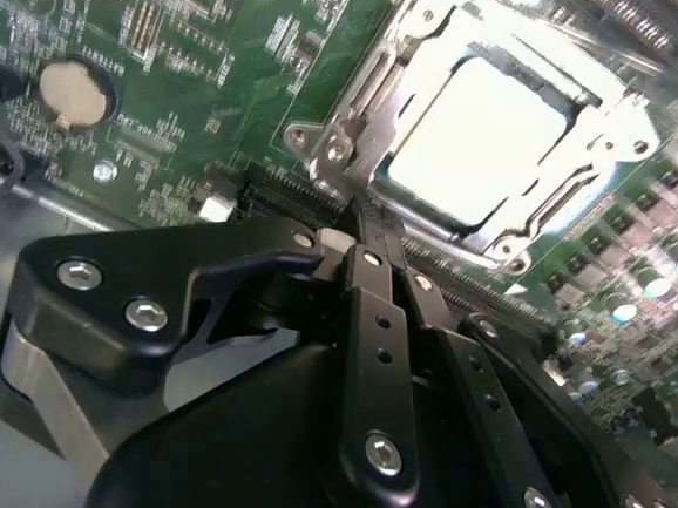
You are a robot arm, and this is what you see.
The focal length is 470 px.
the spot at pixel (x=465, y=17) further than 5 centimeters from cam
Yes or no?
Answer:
yes
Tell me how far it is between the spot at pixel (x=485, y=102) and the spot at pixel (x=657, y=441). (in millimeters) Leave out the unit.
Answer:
168
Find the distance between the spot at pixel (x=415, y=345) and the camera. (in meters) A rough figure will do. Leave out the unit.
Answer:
0.11
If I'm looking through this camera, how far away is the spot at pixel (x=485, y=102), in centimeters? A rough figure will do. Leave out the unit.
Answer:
13
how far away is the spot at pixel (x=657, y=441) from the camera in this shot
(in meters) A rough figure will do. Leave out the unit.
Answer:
0.20
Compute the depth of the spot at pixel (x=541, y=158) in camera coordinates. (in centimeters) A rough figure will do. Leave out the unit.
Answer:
14
